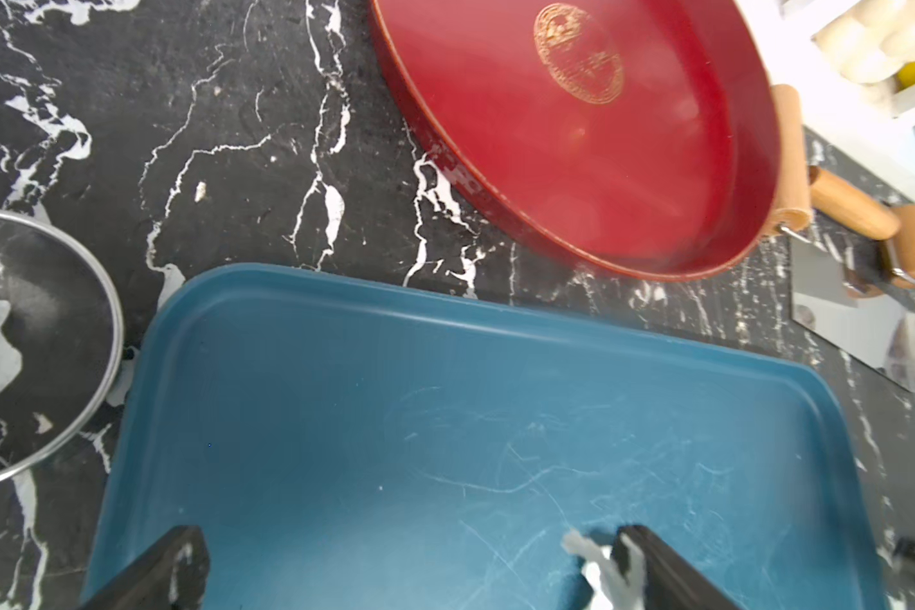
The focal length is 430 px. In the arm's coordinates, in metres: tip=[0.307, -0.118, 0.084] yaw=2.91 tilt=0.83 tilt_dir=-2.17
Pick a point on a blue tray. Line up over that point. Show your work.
Blue tray: pixel (384, 438)
Where the gripper would land: (340, 505)
Offset right in the image ≈ 0.016 m
Offset up in the image ≈ 0.022 m
Image right, in the arm's axes = (cos(yaw), sin(yaw)) = (cos(2.91), sin(2.91)) = (-0.973, 0.230)
Image up, in the arm's axes = (-sin(yaw), cos(yaw)) = (-0.230, -0.973)
Move = offset right · image right + offset up · image up = 0.016 · (-0.973, 0.230) + 0.022 · (-0.230, -0.973) = (-0.021, -0.018) m
Target = tip + move = (0.307, -0.118) + (-0.021, -0.018) = (0.286, -0.136) m
Distance to move = √((-0.021)² + (-0.018)²) = 0.028 m
Lined up before moving (within 0.02 m)? 0.028 ≥ 0.02, so no
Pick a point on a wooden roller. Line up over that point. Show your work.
Wooden roller: pixel (791, 205)
Where the gripper would land: (340, 505)
Offset right in the image ≈ 0.280 m
Offset up in the image ≈ 0.158 m
Image right, in the arm's axes = (cos(yaw), sin(yaw)) = (cos(2.91), sin(2.91)) = (-0.973, 0.230)
Image up, in the arm's axes = (-sin(yaw), cos(yaw)) = (-0.230, -0.973)
Move = offset right · image right + offset up · image up = 0.280 · (-0.973, 0.230) + 0.158 · (-0.230, -0.973) = (-0.309, -0.089) m
Target = tip + move = (0.307, -0.118) + (-0.309, -0.089) = (-0.002, -0.207) m
Distance to move = √((-0.309)² + (-0.089)²) = 0.322 m
Lined up before moving (within 0.02 m)? 0.322 ≥ 0.02, so no
